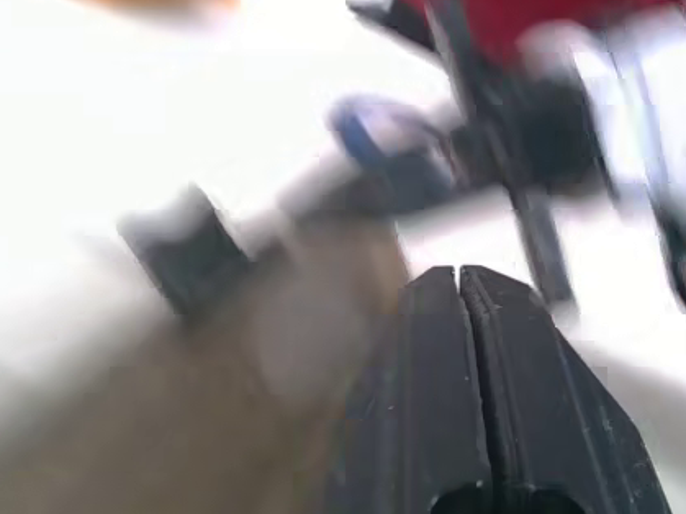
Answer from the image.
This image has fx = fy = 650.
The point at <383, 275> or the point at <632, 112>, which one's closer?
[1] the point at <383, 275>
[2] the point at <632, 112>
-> 2
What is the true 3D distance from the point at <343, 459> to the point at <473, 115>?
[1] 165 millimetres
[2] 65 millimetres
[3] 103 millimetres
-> 1
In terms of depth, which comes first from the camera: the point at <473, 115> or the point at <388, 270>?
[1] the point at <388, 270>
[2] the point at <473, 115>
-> 2
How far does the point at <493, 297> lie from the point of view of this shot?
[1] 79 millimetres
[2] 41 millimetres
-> 1
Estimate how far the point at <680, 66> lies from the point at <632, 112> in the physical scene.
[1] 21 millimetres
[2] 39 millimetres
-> 1
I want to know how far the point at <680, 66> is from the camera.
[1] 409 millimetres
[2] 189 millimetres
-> 2
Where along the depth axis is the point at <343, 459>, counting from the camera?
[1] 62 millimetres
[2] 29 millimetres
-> 1
